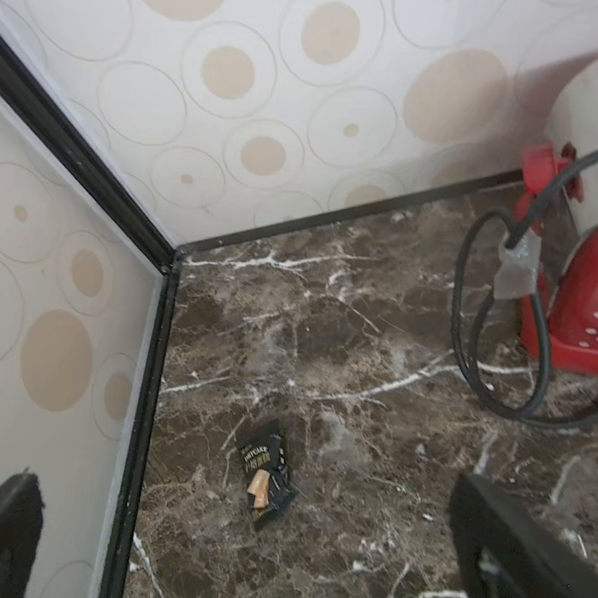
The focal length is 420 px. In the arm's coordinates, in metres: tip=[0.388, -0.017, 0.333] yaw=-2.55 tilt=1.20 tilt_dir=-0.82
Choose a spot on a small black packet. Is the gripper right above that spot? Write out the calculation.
Small black packet: pixel (264, 473)
Going straight down, the gripper lands at: (397, 593)
Offset right in the picture ~ -0.101 m
Offset up in the picture ~ 0.086 m
Picture right, in the arm's axes = (cos(yaw), sin(yaw)) = (cos(-2.55), sin(-2.55)) = (-0.830, -0.558)
Picture up, in the arm's axes = (-sin(yaw), cos(yaw)) = (0.558, -0.830)
Move = offset right * picture right + offset up * picture up = -0.101 * (-0.830, -0.558) + 0.086 * (0.558, -0.830) = (0.132, -0.015) m
Goal = tip + move = (0.388, -0.017) + (0.132, -0.015) = (0.520, -0.032) m
Distance to move = sqrt(0.132**2 + (-0.015)**2) = 0.133 m
Lined up (within 0.02 m)? 0.133 >= 0.02, so no
